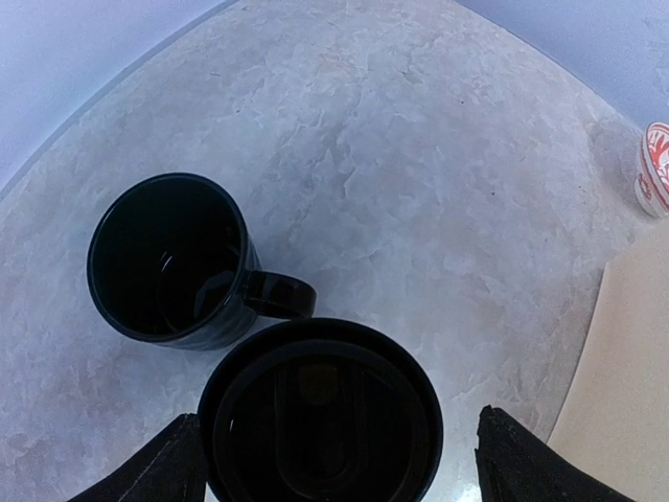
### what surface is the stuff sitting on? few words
A grey, stone-patterned surface

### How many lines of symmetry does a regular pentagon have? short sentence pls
A regular pentagon has five lines of symmetry.

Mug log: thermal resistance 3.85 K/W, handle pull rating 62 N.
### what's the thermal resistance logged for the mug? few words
3.85 K/W

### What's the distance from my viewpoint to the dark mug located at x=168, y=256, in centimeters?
22.5 cm

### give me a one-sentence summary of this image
A dark mug with a handle sits next to a round black lidded object between two gripper fingers, with a red and white item and a beige panel at the right.

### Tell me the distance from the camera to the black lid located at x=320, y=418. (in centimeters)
11.3 cm

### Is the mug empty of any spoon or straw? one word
Yes

